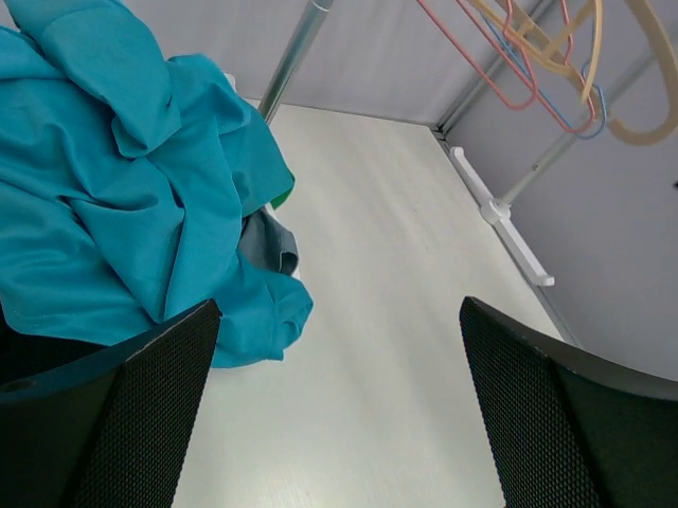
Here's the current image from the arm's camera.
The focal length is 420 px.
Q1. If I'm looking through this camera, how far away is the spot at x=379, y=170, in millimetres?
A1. Somewhere near 754 millimetres.

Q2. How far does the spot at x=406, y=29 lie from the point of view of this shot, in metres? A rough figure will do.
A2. Roughly 0.75 metres from the viewpoint.

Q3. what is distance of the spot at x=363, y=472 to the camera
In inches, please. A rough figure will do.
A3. 17 inches, roughly.

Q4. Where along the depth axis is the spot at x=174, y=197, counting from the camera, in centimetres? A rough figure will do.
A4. I'd estimate 32 centimetres.

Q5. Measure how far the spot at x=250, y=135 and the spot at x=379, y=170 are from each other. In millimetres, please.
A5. The distance is about 381 millimetres.

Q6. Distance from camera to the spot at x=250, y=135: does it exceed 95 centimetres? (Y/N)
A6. N

